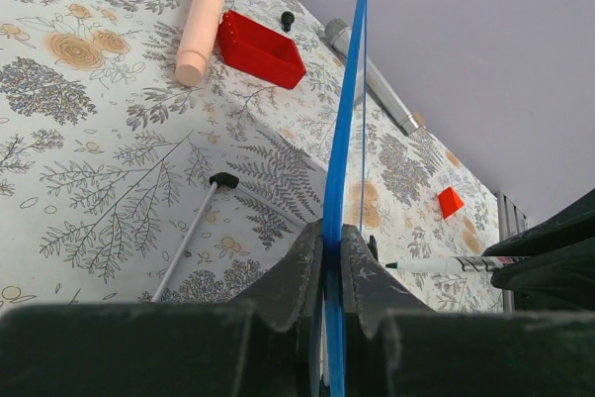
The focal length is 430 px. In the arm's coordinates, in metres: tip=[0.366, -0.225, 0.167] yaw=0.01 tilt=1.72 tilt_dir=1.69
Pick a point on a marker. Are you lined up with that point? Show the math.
Marker: at (450, 264)
Going straight down, the gripper lands at: (156, 394)
Error right in the picture: about 0.107 m
Error up in the picture: about 0.057 m
Picture right, in the arm's axes = (cos(yaw), sin(yaw)) = (cos(0.01), sin(0.01)) = (1.000, 0.010)
Picture up, in the arm's axes = (-sin(yaw), cos(yaw)) = (-0.010, 1.000)
Move = error right * picture right + error up * picture up = 0.107 * (1.000, 0.010) + 0.057 * (-0.010, 1.000) = (0.106, 0.058) m
New position = tip + move = (0.366, -0.225) + (0.106, 0.058) = (0.472, -0.167) m
Length of the move = sqrt(0.106^2 + 0.058^2) = 0.121 m
Lined up (within 0.02 m)? 0.121 >= 0.02, so no
